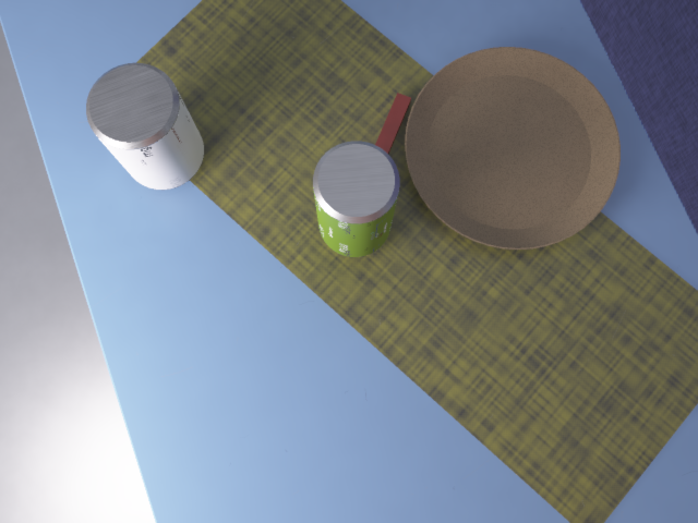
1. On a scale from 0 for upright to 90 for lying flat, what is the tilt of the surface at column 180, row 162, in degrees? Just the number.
0
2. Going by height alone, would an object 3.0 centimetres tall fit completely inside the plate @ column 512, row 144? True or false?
False
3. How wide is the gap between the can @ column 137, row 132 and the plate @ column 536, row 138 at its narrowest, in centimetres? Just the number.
18.6
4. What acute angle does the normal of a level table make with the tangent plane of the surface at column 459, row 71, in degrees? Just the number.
57
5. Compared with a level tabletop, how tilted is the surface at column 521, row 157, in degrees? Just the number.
0
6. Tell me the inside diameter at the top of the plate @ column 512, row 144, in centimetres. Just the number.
19.5
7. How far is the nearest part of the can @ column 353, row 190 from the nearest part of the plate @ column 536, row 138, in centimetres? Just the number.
2.9
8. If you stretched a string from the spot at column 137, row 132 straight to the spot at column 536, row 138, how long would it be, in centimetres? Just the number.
35.9
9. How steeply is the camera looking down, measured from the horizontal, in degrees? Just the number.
78
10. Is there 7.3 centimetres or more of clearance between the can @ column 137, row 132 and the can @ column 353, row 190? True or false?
True
